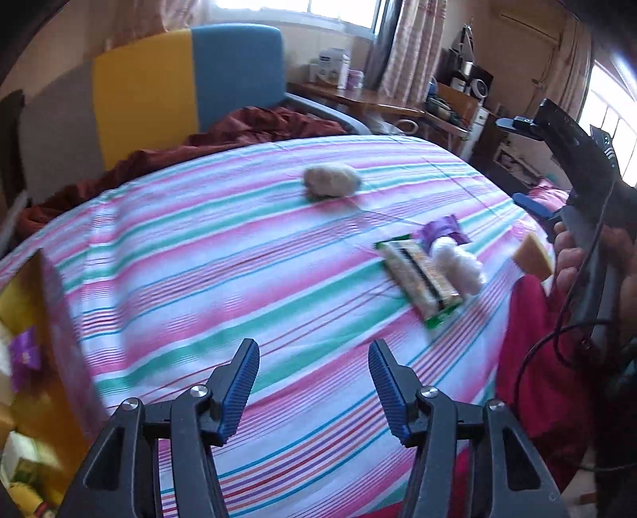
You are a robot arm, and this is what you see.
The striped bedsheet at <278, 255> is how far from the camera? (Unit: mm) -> 248 millimetres or so.
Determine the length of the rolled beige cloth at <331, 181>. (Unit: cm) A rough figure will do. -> 8 centimetres, roughly.
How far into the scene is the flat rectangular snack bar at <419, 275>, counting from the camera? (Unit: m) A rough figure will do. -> Looks like 0.23 metres.
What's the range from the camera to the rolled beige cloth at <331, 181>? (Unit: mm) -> Roughly 305 millimetres.
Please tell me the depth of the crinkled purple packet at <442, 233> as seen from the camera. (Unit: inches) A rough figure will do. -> Around 10 inches.
